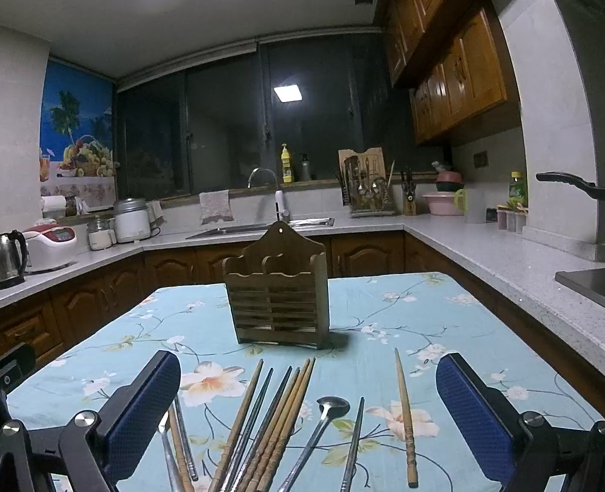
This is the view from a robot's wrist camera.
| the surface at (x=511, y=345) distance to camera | 35 centimetres |
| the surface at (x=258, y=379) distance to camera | 37 centimetres |
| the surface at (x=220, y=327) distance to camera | 54 centimetres |
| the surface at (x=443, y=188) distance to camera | 168 centimetres |
